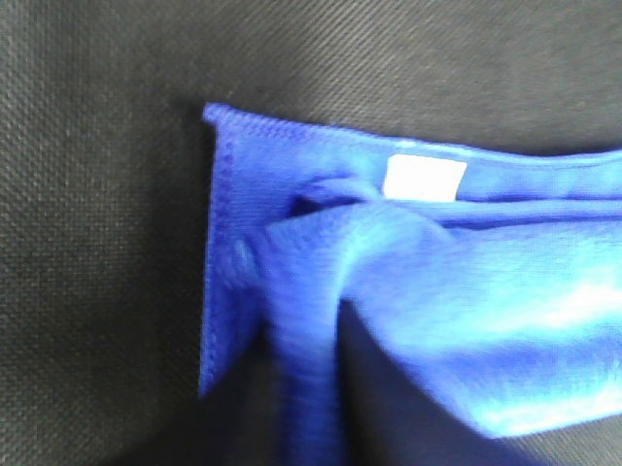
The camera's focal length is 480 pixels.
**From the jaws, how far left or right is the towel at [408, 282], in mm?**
Right by 29mm.

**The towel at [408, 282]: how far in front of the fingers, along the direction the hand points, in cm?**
2.1cm.

